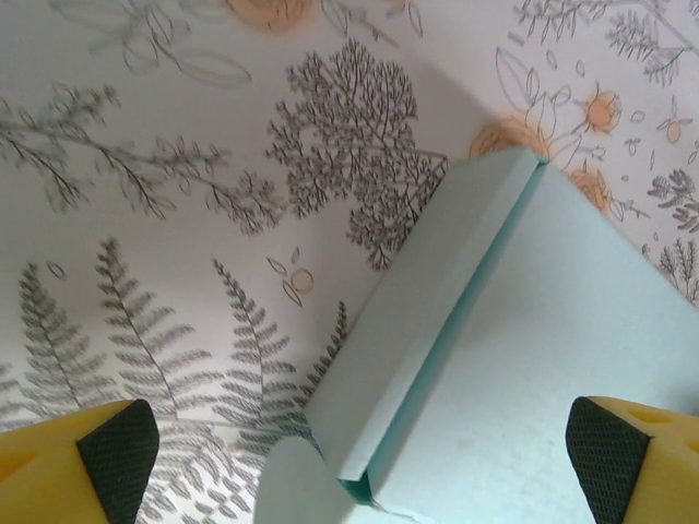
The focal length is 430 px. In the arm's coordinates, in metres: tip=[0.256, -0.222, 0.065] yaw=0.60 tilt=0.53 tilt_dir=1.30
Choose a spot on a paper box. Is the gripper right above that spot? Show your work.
Paper box: pixel (516, 306)
Going straight down, the gripper lands at: (296, 350)
Gap right in the image ≈ 0.050 m
Gap up in the image ≈ 0.019 m
Image right, in the arm's axes = (cos(yaw), sin(yaw)) = (cos(0.60), sin(0.60)) = (0.825, 0.565)
Image up, in the arm's axes = (-sin(yaw), cos(yaw)) = (-0.565, 0.825)
Move = gap right · image right + gap up · image up = 0.050 · (0.825, 0.565) + 0.019 · (-0.565, 0.825) = (0.031, 0.044) m
New position = tip + move = (0.256, -0.222) + (0.031, 0.044) = (0.287, -0.178) m
Distance to move = √(0.031² + 0.044²) = 0.054 m
Lined up (within 0.02 m)? 0.054 ≥ 0.02, so no
